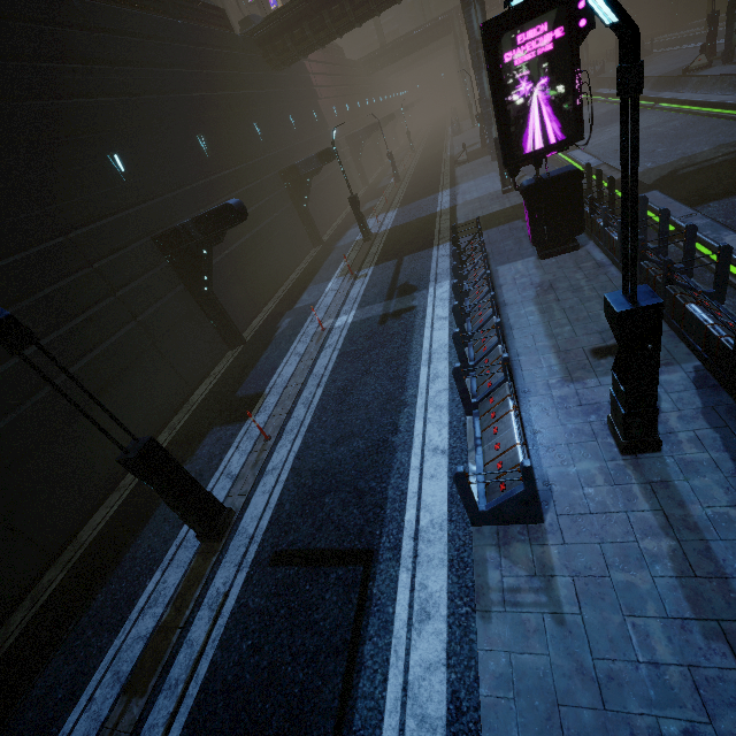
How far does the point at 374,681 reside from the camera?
4.48 metres

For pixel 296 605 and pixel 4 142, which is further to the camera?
pixel 4 142

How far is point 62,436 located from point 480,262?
12442 mm

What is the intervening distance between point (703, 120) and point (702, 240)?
15819 mm

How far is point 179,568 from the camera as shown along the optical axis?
23.2 ft

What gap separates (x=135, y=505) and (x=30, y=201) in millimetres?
8475

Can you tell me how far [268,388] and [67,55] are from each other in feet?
39.1

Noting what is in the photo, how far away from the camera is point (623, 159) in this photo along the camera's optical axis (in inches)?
145

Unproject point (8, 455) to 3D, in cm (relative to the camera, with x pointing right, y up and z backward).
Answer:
(-799, -196, -818)

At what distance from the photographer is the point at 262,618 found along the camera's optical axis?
18.5 ft

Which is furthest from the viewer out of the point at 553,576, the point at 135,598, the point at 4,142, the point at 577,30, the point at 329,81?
the point at 329,81

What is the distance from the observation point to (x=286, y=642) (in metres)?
5.23

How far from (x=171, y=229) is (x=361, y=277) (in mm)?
7497

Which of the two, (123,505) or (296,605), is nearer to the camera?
(296,605)

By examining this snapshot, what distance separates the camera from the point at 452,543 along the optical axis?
545cm

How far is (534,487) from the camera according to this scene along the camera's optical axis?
475cm

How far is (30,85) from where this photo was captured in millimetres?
10148

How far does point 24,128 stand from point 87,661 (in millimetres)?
12694

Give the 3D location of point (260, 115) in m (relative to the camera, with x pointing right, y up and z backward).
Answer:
(-6.45, 15.14, -22.08)

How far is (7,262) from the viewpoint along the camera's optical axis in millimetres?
8867

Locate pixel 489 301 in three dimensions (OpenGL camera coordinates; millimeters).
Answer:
(3016, 1644, -9148)

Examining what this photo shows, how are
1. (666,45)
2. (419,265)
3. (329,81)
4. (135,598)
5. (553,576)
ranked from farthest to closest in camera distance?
(666,45) > (329,81) > (419,265) > (135,598) > (553,576)

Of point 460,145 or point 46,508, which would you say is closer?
point 46,508
